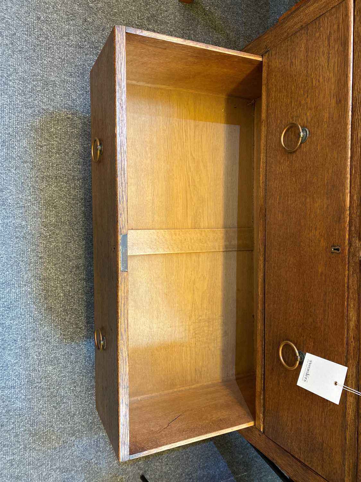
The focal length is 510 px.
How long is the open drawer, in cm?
89.8
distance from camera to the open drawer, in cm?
113.6
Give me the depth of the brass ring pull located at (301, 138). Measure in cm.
90.5
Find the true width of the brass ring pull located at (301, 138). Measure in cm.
5.4
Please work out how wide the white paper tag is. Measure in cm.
6.2
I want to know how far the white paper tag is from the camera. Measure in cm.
86.0
